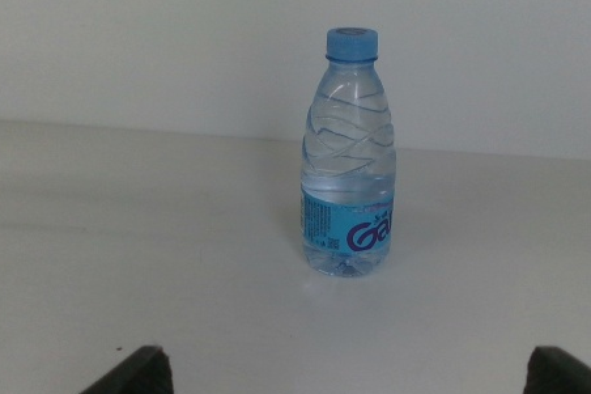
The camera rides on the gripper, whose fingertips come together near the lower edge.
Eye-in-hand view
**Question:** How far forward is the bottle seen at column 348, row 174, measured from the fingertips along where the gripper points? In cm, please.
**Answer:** 27.0 cm.

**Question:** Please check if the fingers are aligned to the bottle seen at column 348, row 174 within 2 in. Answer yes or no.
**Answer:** Yes.

